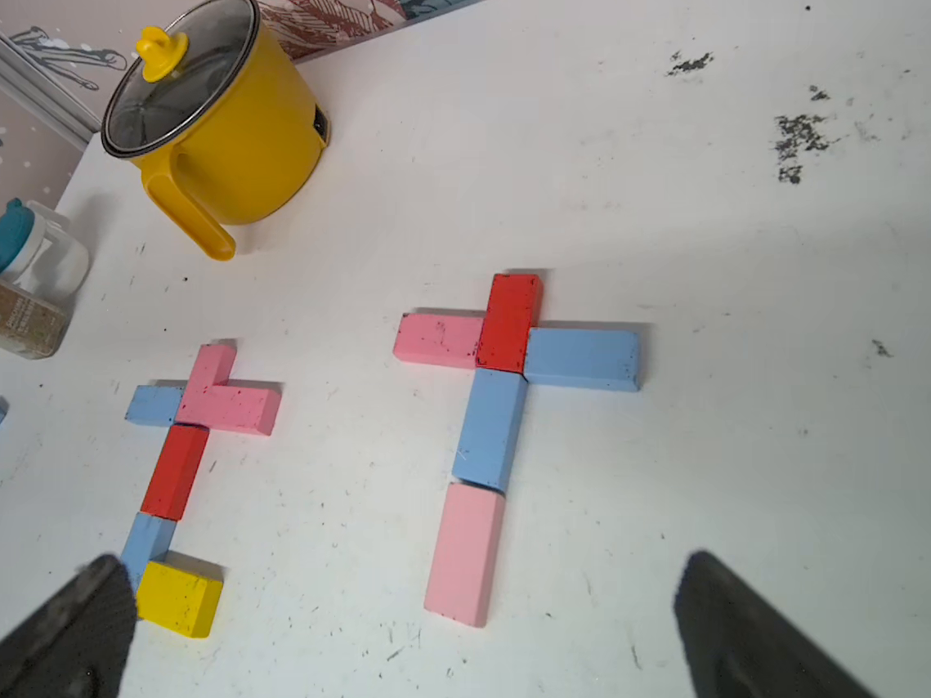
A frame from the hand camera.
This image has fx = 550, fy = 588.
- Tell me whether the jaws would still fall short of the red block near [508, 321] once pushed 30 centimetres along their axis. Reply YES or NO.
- NO
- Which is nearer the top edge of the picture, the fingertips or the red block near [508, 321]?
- The red block near [508, 321]
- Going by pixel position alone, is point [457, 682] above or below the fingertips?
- Below
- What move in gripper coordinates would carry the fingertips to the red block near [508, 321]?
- Right: 0.062 metres, then down: 0.090 metres, then forward: 0.226 metres
